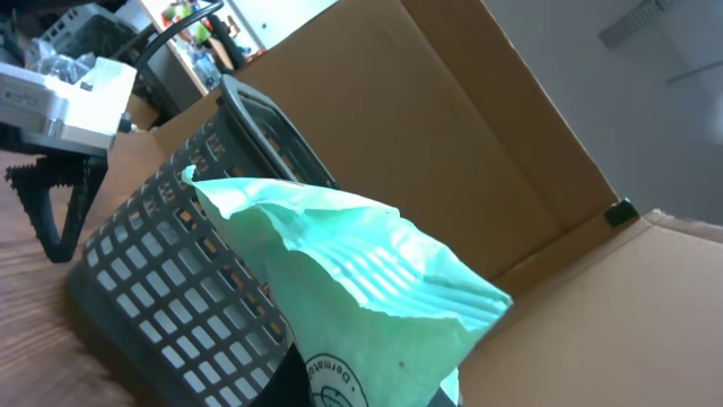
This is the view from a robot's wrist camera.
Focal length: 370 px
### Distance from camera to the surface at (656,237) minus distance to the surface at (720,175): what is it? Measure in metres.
-2.12

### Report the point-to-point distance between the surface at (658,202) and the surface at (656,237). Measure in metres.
2.80

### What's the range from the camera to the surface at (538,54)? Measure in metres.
2.86

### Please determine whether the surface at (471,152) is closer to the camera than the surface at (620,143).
Yes.

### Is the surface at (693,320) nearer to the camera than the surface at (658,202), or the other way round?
surface at (693,320)

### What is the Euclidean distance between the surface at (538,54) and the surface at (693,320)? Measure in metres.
2.82

